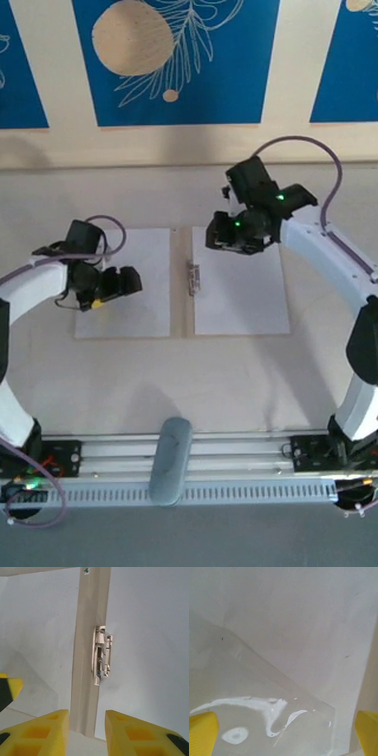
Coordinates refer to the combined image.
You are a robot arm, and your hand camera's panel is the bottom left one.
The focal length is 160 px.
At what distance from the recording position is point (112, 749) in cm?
7.4

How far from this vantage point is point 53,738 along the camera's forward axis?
0.196 ft

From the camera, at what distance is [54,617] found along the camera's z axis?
0.967 ft

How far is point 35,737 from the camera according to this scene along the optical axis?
71 mm

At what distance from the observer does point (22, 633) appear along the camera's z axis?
32.6 cm

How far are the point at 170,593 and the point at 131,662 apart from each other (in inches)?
4.46

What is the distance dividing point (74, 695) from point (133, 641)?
146 millimetres

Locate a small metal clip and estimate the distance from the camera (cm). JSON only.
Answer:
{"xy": [102, 651], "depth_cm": 26.7}

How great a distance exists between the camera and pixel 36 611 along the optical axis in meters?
0.309

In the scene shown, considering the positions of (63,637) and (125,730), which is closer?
(125,730)

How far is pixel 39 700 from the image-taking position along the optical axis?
1.061 feet

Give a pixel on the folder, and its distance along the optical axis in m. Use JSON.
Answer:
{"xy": [86, 665], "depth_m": 0.280}

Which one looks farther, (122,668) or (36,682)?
(36,682)

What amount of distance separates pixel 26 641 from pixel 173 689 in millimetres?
291

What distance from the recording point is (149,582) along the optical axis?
23.5 cm

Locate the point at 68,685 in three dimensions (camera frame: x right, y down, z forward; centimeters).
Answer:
(-5.0, 4.7, 29.5)

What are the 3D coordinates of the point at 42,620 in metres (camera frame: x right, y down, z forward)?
(-0.104, -0.083, 0.305)

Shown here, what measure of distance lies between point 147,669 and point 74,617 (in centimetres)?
15.4

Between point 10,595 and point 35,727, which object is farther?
point 10,595
